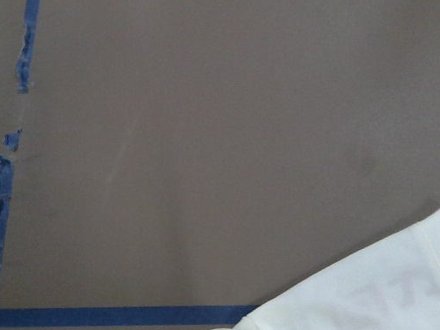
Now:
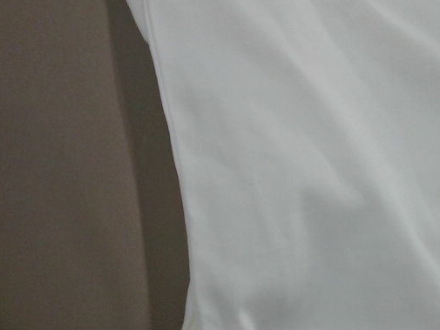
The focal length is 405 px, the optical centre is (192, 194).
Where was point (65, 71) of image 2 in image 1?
out of view
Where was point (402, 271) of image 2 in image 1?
out of view
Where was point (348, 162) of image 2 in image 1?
out of view
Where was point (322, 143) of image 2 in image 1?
out of view
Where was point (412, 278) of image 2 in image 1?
out of view
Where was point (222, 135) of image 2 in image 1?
out of view
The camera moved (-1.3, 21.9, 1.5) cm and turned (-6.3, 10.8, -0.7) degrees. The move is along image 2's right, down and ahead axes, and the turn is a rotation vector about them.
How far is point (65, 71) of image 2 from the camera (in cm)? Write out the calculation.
Same point in image 1: out of view, so can't triangulate
Depth by eye ~ 19.0 cm
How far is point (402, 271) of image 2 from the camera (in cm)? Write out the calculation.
Same point in image 1: out of view, so can't triangulate
Depth by eye ~ 19.2 cm
